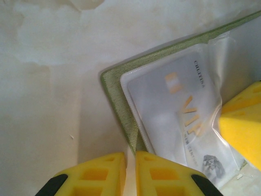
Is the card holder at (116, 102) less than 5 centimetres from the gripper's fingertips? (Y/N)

Y

